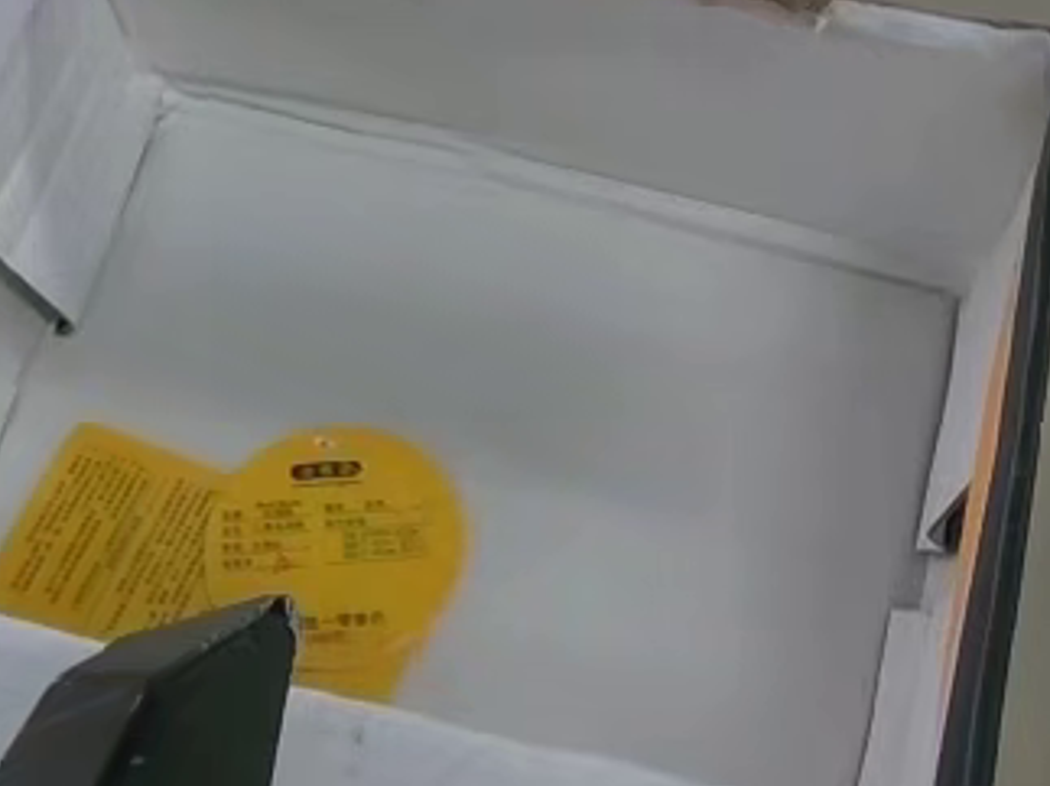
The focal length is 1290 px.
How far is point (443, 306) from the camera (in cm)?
24.8
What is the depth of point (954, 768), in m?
0.14
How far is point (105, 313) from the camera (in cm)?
24.6
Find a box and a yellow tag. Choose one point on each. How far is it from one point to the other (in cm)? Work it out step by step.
Box: at (203, 170), depth ≈ 25.8 cm
Yellow tag: at (99, 560), depth ≈ 23.0 cm
Offset across the image ≈ 8.0 cm
Depth offset = 25.8 − 23.0 = 2.8 cm
Distance = √(offset across the image² + depth offset²) = √(8.0² + 2.8²) = 8.5 cm
